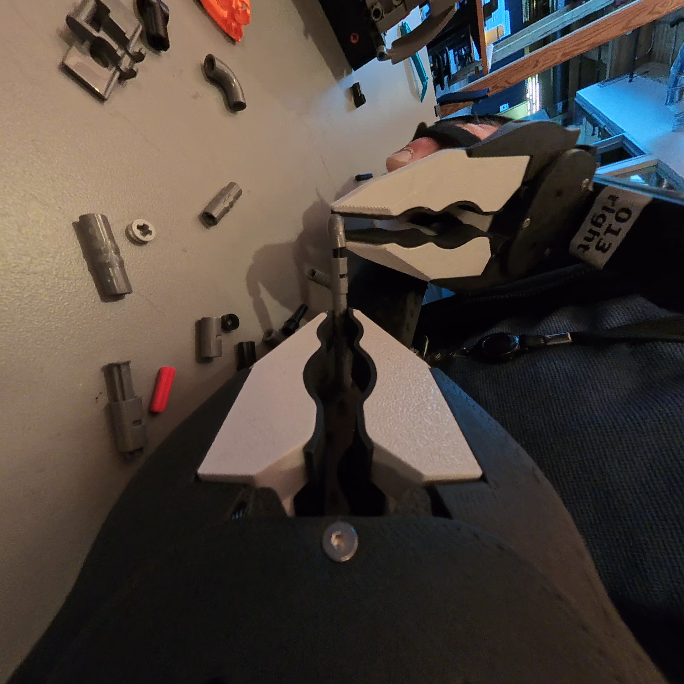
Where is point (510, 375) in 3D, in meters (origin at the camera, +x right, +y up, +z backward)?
(0.140, -0.028, -0.238)

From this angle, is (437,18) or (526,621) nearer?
(526,621)

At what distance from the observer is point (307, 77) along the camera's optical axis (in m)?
0.197

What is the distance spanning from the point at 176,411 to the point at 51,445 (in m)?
0.034

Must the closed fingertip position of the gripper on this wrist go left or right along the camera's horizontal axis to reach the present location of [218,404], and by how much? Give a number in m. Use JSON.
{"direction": "left", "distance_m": 0.035}

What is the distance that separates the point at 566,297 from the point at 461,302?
9.0 centimetres

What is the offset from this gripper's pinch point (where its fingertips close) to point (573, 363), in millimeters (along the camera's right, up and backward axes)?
(179, -32, -71)

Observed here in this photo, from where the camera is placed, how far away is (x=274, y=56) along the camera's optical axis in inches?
6.71

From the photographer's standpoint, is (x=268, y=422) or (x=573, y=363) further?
(x=573, y=363)

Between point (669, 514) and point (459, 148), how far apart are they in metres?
0.222

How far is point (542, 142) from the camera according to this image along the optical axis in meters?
0.140

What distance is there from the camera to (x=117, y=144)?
9.8 cm

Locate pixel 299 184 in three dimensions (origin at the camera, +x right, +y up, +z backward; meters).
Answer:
(-0.027, 0.099, -0.181)

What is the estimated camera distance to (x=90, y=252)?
0.089 m

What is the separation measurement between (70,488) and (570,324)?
0.324 meters

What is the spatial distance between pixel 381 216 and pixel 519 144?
0.249ft

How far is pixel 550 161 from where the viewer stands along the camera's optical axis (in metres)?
0.149

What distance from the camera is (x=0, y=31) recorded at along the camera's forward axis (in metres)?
0.077

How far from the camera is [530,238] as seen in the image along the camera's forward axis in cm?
17.4

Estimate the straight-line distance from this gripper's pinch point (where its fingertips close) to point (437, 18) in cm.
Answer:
24.3

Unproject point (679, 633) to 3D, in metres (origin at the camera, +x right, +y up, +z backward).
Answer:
(0.168, -0.145, -0.143)

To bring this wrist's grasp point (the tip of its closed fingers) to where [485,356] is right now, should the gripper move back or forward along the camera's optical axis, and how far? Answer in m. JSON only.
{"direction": "forward", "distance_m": 0.096}

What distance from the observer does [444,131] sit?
14.2cm

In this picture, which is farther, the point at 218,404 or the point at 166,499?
the point at 218,404

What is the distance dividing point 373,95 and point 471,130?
209 mm

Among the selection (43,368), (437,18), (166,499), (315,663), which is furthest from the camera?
(437,18)

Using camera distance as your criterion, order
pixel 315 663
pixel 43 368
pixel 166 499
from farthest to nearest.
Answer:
pixel 43 368 > pixel 166 499 > pixel 315 663
